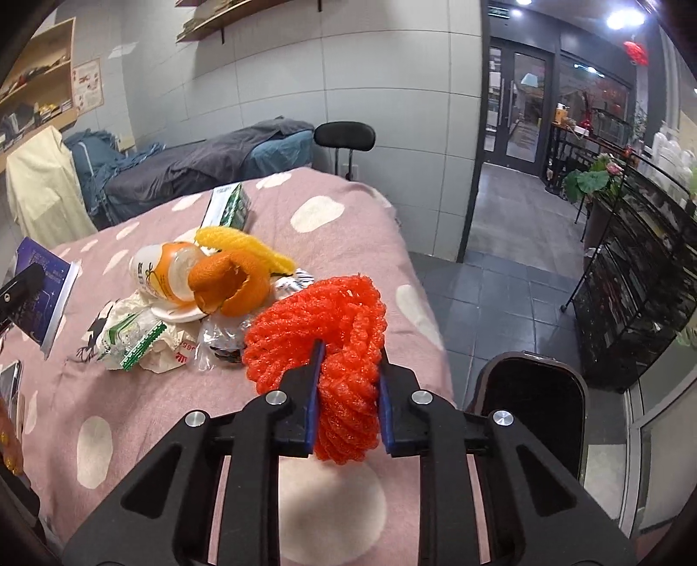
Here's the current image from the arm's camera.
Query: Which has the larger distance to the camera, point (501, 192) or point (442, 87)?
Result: Point (501, 192).
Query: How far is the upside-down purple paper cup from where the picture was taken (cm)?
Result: There isn't an upside-down purple paper cup in this view.
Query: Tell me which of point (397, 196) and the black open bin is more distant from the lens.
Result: Point (397, 196).
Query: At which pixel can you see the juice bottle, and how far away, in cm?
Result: (161, 274), 20 cm
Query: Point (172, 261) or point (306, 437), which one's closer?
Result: Point (306, 437).
